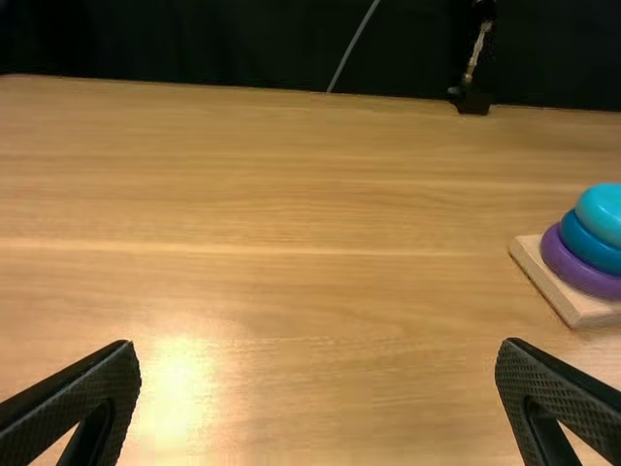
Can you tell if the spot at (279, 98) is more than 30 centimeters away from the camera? yes
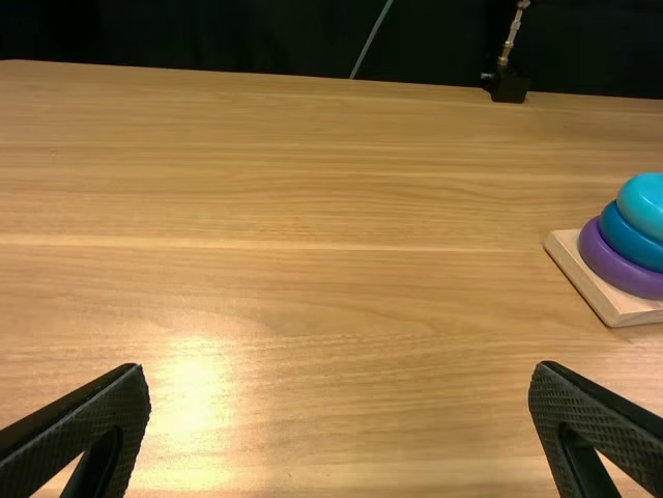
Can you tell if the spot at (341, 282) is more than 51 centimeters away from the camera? no
